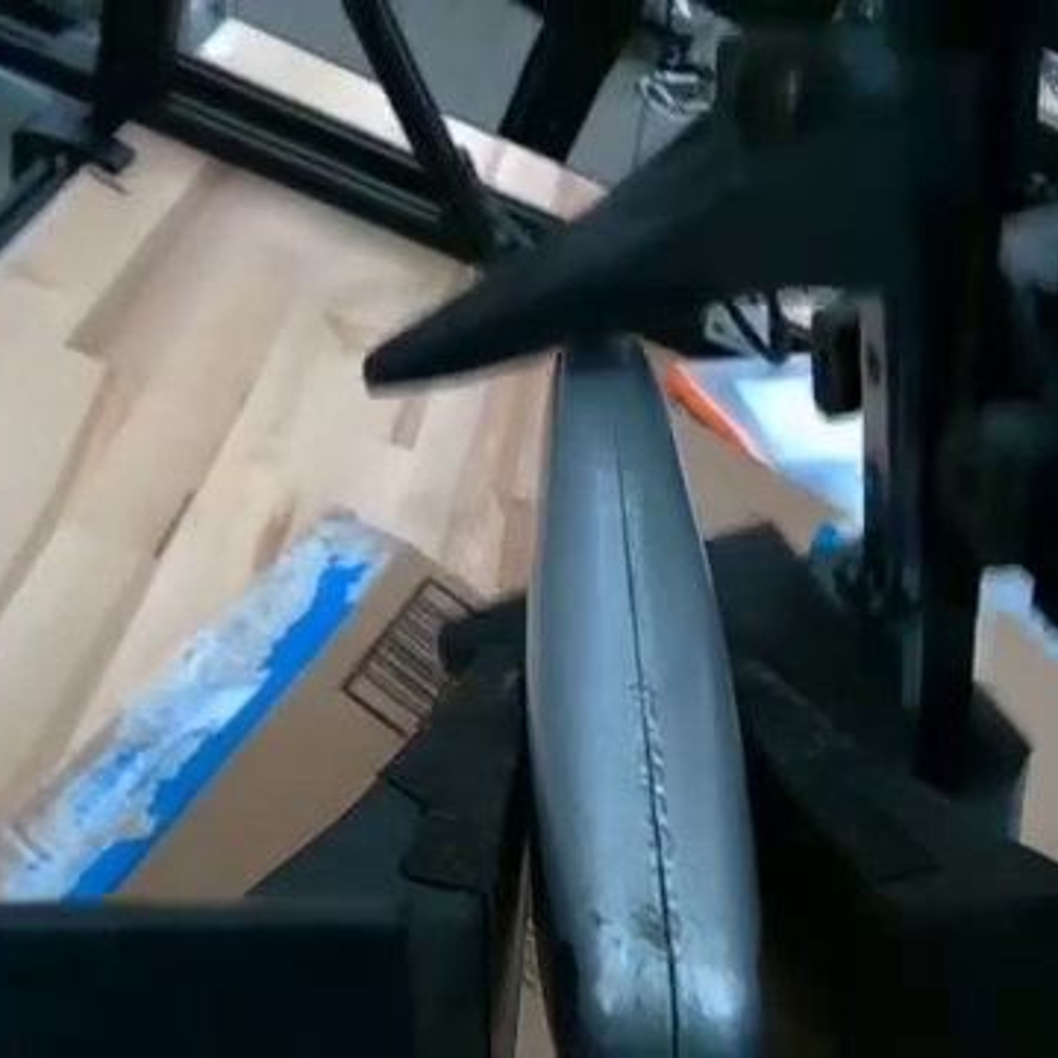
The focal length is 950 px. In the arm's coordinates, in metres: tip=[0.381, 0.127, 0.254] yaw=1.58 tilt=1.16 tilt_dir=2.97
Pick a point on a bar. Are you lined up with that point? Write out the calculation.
Bar: pixel (630, 739)
Spot straight below the gripper: (612, 692)
Gap right in the picture ≈ -0.009 m
Gap up in the picture ≈ -0.020 m
Picture right, in the arm's axes = (cos(yaw), sin(yaw)) = (cos(1.58), sin(1.58)) = (-0.009, 1.000)
Picture up, in the arm's axes = (-sin(yaw), cos(yaw)) = (-1.000, -0.009)
Move = gap right × picture right + gap up × picture up = -0.009 × (-0.009, 1.000) + (-0.020) × (-1.000, -0.009) = (0.020, -0.009) m
Goal = tip + move = (0.381, 0.127) + (0.020, -0.009) = (0.401, 0.118) m
Length of the move = √(0.020² + (-0.009)²) = 0.022 m
Lined up (within 0.02 m)? 0.022 ≥ 0.02, so no
